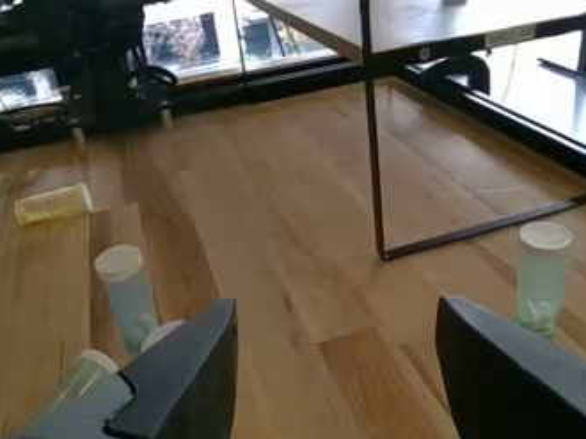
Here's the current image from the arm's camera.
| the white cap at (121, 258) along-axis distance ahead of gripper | 20.9 cm. |
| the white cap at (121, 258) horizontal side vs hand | Left. |
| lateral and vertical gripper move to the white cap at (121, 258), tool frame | 11.1 cm left / 8.2 cm down. |
